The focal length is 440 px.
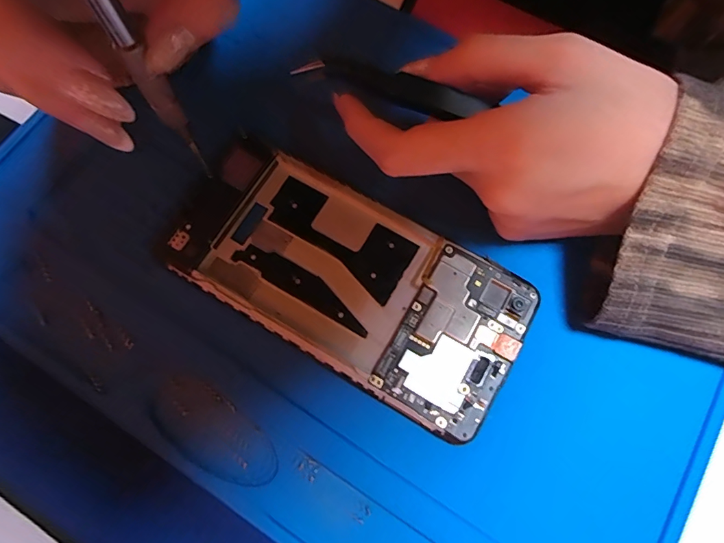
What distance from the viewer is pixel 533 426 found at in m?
0.179

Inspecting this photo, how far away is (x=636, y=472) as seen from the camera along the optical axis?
16.9cm

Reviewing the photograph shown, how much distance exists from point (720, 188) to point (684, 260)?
0.027 metres

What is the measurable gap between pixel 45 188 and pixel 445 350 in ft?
0.621

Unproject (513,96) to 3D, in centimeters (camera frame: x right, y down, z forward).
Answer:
(5.7, -6.5, 16.6)

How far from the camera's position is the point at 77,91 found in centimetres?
10.3

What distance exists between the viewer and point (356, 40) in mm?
220

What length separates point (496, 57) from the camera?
0.519 ft

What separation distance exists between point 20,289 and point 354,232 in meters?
0.141

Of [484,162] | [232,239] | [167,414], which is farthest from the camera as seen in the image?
[232,239]

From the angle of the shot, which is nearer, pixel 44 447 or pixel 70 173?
pixel 44 447

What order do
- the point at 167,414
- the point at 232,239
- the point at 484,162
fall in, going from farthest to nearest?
the point at 232,239 → the point at 167,414 → the point at 484,162

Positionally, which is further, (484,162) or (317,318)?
(317,318)

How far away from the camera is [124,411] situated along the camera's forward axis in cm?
17.0

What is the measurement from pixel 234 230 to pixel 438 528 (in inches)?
5.59

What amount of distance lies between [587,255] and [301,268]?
122 millimetres

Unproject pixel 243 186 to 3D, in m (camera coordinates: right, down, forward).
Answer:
(-0.052, -0.037, 0.193)

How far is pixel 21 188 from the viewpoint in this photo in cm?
20.0

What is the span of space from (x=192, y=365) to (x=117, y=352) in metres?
0.031

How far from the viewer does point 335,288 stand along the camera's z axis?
7.27 inches

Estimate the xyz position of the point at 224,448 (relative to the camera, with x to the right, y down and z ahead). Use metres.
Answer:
(-0.052, 0.067, 0.167)

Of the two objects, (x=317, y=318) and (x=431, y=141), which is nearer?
(x=431, y=141)

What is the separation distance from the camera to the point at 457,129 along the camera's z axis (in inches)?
5.75
